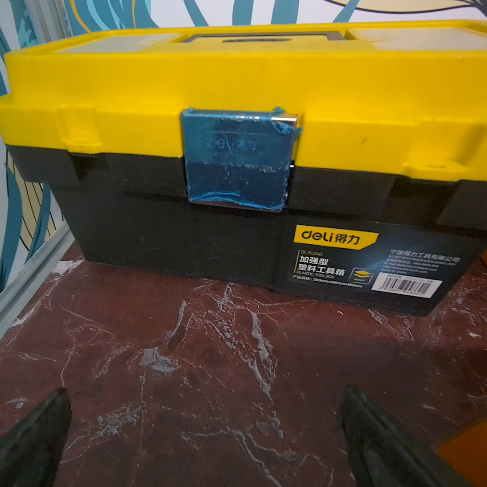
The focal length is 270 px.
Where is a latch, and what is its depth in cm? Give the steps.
Position in the image: (237, 161)
Edges: (185, 160), (292, 160)
Apparent size = 292 − 185 = 107 px
Actual size ≈ 6.4 cm
Depth = focal length × actual size ÷ apparent size = 270 × 6.4 ÷ 107 = 16.1 cm
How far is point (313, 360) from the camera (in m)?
0.211
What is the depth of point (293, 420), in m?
0.183
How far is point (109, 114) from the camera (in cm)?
16.7
